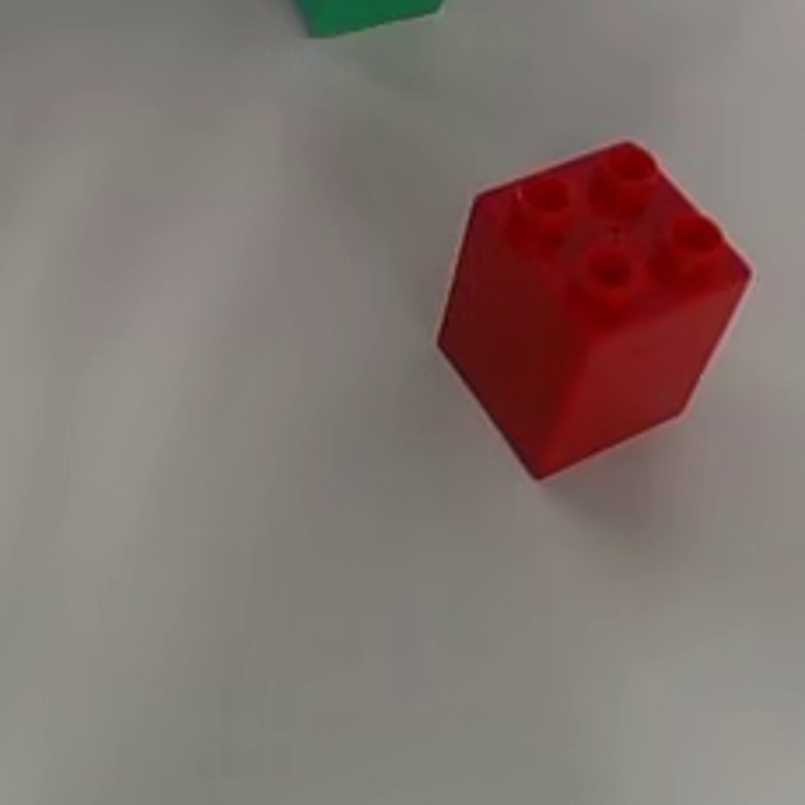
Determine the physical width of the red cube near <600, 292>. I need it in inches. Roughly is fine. Approximately 2in.
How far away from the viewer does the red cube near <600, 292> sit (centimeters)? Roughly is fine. Approximately 20cm.
